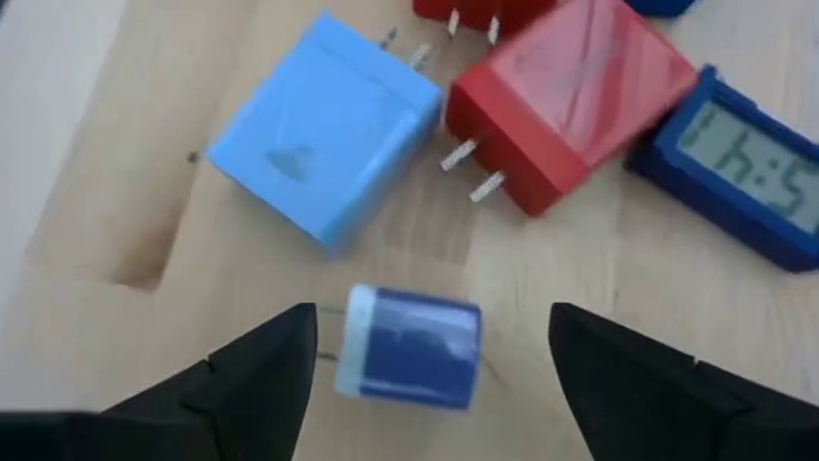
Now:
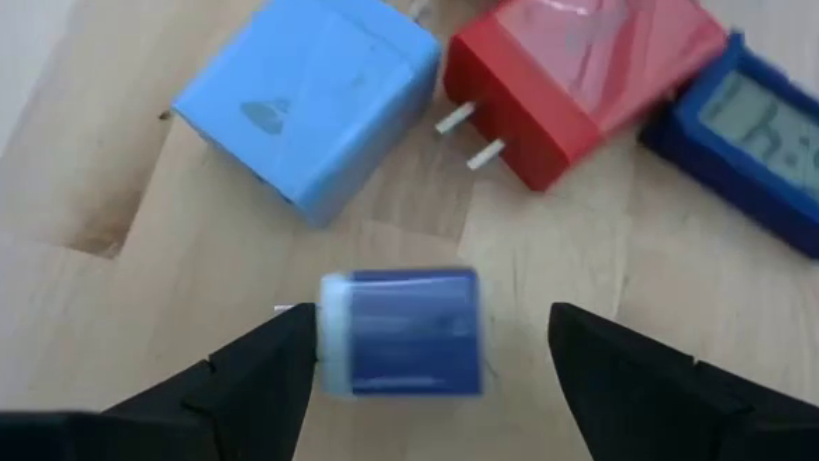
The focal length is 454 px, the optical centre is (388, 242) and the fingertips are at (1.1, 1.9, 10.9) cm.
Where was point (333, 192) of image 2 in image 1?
[350, 227]
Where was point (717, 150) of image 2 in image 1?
[695, 173]
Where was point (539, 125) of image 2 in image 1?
[533, 163]
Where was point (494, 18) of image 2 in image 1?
[489, 67]
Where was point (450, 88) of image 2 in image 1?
[451, 126]
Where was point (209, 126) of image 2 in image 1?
[237, 173]
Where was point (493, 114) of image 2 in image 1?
[492, 150]
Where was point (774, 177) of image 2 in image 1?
[746, 197]
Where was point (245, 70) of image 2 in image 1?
[268, 122]
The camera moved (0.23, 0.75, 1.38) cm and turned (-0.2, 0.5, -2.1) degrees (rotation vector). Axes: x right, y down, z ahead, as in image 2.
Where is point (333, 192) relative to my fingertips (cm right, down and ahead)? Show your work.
In image 1: (350, 227)
Lens distortion: small
With the camera's turn undone = (350, 227) rotated by (0.2, -0.5, 2.1) degrees = (347, 224)
Disparity in y = 224 - 192 = 32 px
Pixels from centre = 224 - 242 = -18 px
Depth = (focal length * move down - pixels from centre * move ahead) / disparity = (454 * 0.75 - (-18) * 1.38) / 32 = (340.5 - (-24.84)) / 32 = 365.34 / 32 = 11.4 cm
Right of the camera = (x - centre x) * depth / focal length = (333 - 388) * 11.4 / 454 = -1.4 cm
Down from the camera = (y - centre y) * depth / focal length = (192 - 242) * 11.4 / 454 = -1.3 cm
Offset = (right, down, depth) - fingertips = (-1.4, -1.3, 11.4) - (1.1, 1.9, 10.9) = (-2.5, -3.2, 0.5) cm
If I closed now, would that point be between the fingertips? no
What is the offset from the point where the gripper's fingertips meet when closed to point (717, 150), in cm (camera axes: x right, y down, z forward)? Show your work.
In image 1: (695, 173)
Lens distortion: small
With the camera's turn undone = (695, 173) rotated by (0.2, -0.5, 2.1) degrees = (692, 183)
Disparity in y = 183 - 150 = 33 px
Pixels from centre = 183 - 242 = -59 px
Depth = (focal length * move down - pixels from centre * move ahead) / disparity = (454 * 0.75 - (-59) * 1.38) / 33 = (340.5 - (-81.42)) / 33 = 421.92 / 33 = 12.8 cm
Right of the camera = (x - centre x) * depth / focal length = (717 - 388) * 12.8 / 454 = 9.3 cm
Down from the camera = (y - centre y) * depth / focal length = (150 - 242) * 12.8 / 454 = -2.6 cm
Offset = (right, down, depth) - fingertips = (9.3, -2.6, 12.8) - (1.1, 1.9, 10.9) = (8.2, -4.5, 1.9) cm
If I closed now, would that point be between the fingertips? no
